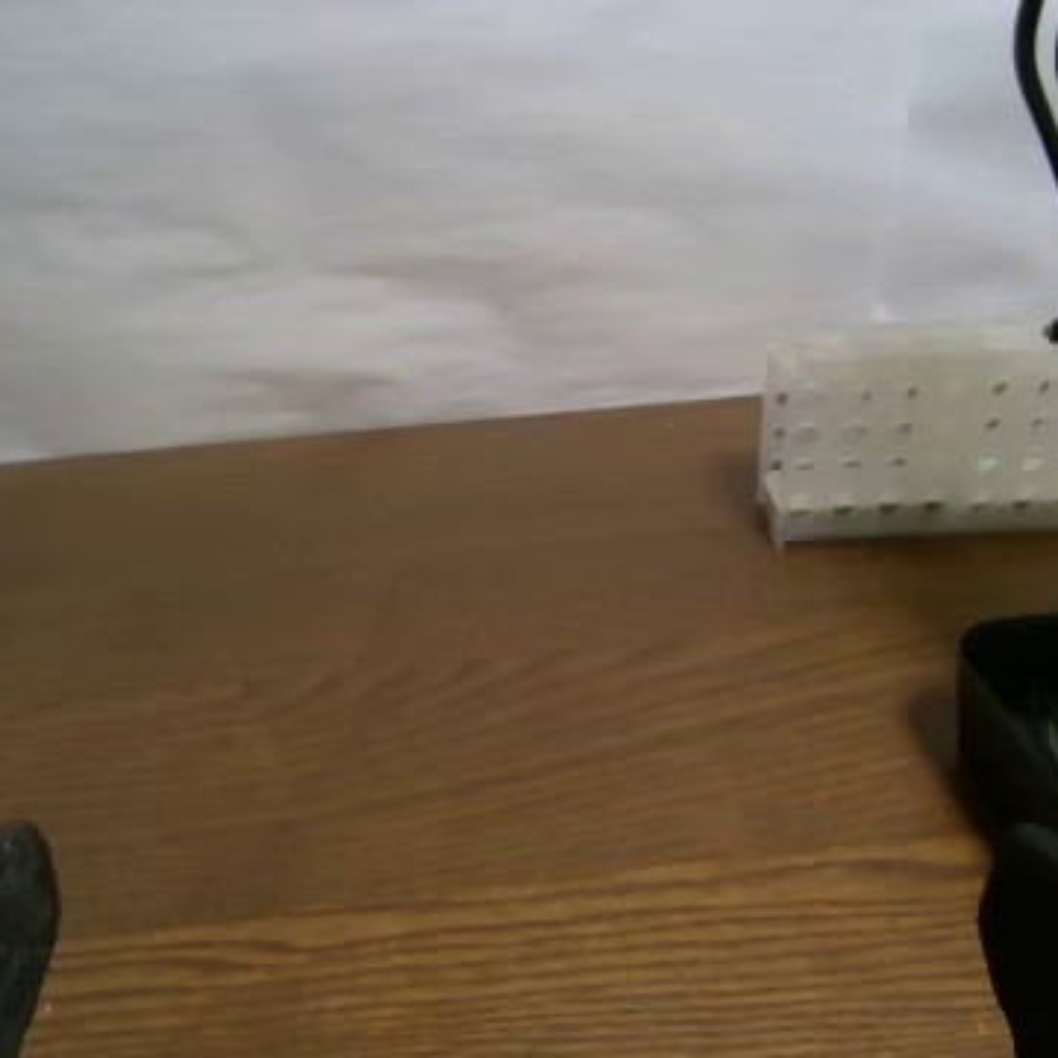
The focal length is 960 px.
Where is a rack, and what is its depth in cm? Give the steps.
Position in the image: (944, 442)
Edges: (930, 328), (941, 533)
Apparent size = √((941 - 930)² + (533 - 328)²) = 205 px
True size ≈ 10.4 cm
Distance from the camera = focal length · true size / apparent size = 960 · 10.4 / 205 = 48.7 cm
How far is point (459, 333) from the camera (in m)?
0.612
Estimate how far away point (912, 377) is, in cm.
44.8
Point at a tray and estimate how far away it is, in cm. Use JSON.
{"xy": [1003, 733], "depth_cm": 30.1}
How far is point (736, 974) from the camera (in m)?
0.275
